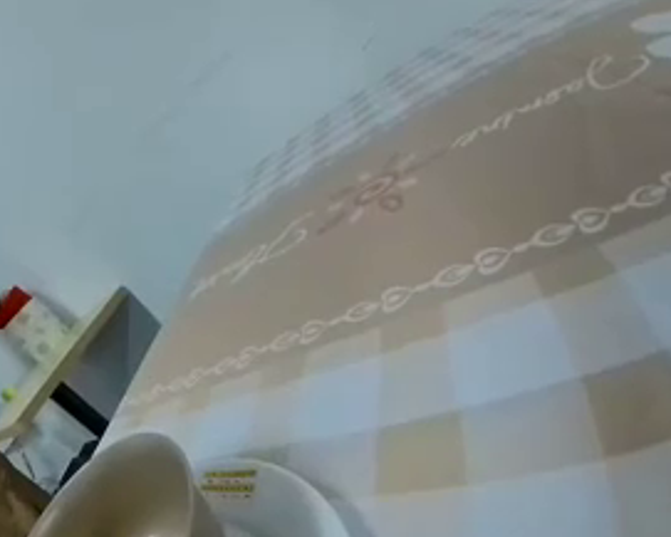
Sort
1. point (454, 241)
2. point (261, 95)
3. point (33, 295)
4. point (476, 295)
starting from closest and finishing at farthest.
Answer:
point (476, 295), point (454, 241), point (261, 95), point (33, 295)

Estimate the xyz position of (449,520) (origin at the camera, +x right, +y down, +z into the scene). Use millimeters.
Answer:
(42, 74, 107)

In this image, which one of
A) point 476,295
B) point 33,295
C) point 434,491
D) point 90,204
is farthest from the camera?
point 33,295

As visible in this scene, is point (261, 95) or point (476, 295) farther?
point (261, 95)

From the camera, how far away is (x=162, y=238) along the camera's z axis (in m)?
1.026

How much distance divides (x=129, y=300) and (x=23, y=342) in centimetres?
45.2

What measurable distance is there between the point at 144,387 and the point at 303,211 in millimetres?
242

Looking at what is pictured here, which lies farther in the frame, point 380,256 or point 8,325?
point 8,325

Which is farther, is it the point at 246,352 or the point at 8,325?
the point at 8,325

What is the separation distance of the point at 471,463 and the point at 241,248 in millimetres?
368

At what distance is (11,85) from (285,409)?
1.142 m

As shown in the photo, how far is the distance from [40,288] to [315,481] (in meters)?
1.427

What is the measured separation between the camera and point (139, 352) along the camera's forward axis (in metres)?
1.272

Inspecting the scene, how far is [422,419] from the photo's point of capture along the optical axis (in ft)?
0.476

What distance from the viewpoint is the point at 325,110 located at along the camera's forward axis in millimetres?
855

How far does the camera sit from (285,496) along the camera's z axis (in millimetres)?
128

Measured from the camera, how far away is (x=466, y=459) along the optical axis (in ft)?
0.405

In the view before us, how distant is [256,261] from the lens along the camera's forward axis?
38.1 cm

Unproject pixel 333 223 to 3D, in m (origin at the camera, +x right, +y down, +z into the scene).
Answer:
(-0.002, -0.038, 0.344)

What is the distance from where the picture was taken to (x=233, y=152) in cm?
90.4

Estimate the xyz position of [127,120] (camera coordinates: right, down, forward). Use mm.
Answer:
(-471, -400, 846)

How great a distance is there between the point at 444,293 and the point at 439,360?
0.141 ft

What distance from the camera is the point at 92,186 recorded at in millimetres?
929
